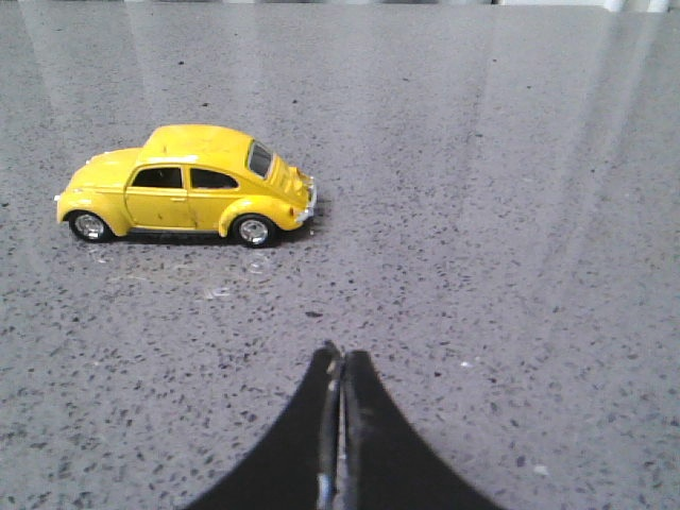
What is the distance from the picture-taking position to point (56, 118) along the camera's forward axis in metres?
0.34

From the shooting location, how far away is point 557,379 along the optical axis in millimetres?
172

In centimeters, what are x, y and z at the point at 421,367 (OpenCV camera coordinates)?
(2.6, 4.2, 17.6)

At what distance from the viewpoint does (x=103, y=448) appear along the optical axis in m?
0.15

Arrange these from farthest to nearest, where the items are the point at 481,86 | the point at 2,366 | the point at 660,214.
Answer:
the point at 481,86, the point at 660,214, the point at 2,366

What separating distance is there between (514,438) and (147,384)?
0.12m

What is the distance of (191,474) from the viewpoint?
0.15m

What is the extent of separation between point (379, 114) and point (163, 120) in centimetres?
14.0

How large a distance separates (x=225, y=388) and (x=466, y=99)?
279 mm

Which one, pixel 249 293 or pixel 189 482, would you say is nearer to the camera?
pixel 189 482

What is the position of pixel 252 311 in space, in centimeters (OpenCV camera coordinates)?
(-3.5, 2.6, 19.7)

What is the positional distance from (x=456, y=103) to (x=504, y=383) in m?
0.24

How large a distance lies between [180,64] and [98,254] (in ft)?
0.84

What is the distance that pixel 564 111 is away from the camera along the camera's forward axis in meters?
0.35

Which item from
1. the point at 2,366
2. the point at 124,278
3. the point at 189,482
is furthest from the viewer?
the point at 124,278

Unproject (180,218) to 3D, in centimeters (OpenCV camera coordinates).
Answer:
(-7.0, -1.1, 22.4)

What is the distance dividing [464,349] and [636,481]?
0.201ft

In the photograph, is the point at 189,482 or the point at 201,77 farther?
the point at 201,77

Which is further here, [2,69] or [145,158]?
[2,69]

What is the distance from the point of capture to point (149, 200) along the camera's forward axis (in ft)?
0.72

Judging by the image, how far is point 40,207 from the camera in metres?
0.25

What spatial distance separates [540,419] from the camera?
0.16m

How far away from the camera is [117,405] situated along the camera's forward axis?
0.16 meters
